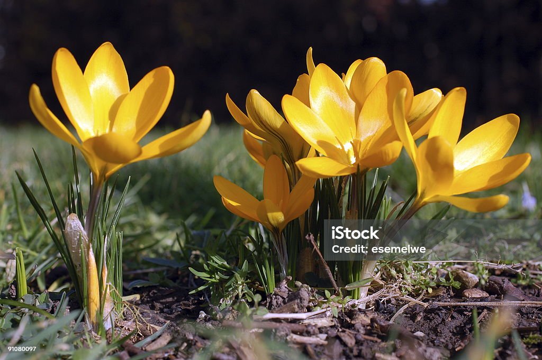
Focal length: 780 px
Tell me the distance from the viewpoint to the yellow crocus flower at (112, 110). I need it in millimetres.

284 mm

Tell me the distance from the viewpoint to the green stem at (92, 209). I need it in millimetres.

280 mm

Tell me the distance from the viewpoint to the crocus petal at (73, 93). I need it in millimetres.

274 mm

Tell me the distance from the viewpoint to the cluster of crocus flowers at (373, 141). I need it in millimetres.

287 mm

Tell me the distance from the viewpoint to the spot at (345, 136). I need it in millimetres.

292 mm

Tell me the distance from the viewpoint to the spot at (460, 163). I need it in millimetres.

287 mm

